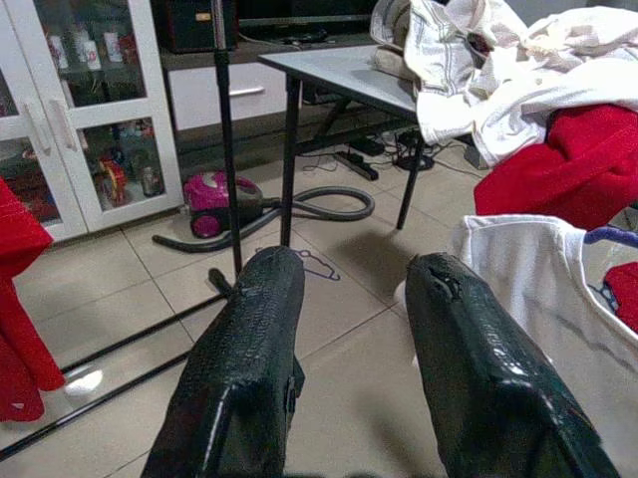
Q: Now find how far point <118, 36> is from the white shirt at pixel <538, 289>. (in meters) Format: JSON
A: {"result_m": 1.346}
Q: farther from camera: point <118, 36> than the white shirt at pixel <538, 289>? Format: JSON
A: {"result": true}
Q: In three-dimensional space, how far apart are point <153, 41> and point <63, 451> (meters)? Format: JSON
A: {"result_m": 1.118}
Q: Checking: how far is point <353, 327> from my camera right now (meters)? Format: JSON
A: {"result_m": 1.186}
Q: Tell me the distance between the camera and point <124, 407>. (in meters) Format: JSON
A: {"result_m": 0.936}
